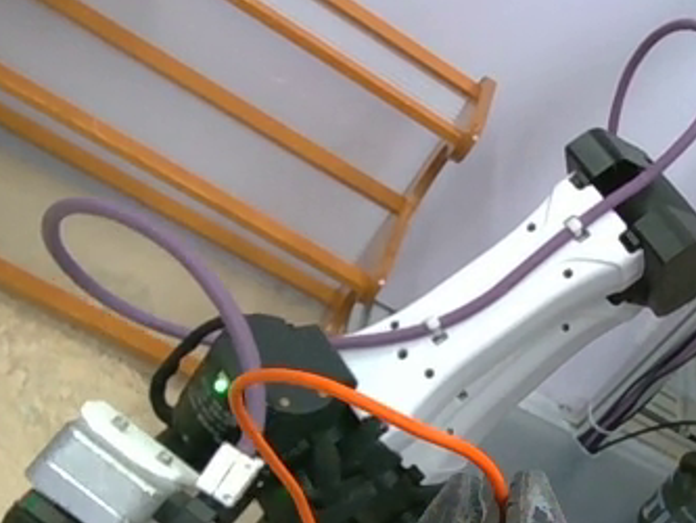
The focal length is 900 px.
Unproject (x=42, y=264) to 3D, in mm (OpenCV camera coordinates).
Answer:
(-244, 6, 817)

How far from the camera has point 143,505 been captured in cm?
32.1

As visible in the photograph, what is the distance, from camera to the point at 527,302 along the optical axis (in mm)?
487

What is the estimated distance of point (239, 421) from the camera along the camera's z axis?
1.284ft

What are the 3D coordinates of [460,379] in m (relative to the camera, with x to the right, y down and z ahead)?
(0.064, 0.066, 0.498)

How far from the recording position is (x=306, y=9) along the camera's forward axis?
763 mm

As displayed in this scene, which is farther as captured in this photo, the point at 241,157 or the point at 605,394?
the point at 605,394

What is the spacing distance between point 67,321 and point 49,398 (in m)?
0.077

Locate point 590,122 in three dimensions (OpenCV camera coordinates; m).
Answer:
(0.230, -0.133, 0.838)

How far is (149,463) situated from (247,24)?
22.43 inches

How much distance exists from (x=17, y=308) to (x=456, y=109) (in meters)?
0.385

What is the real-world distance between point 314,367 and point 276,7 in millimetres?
425

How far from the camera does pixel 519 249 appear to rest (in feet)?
1.626

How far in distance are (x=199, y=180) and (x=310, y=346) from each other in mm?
342

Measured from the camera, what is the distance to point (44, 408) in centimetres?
72.5

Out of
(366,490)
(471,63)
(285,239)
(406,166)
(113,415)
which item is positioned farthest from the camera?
(406,166)

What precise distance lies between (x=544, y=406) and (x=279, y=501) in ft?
1.873

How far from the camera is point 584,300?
1.654 feet

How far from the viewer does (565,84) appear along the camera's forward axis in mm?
820

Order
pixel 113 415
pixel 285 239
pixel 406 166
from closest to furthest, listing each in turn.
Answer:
pixel 113 415, pixel 285 239, pixel 406 166

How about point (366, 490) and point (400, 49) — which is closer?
point (366, 490)

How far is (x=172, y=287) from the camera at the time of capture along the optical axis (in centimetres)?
86.1

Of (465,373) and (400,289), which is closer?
(465,373)
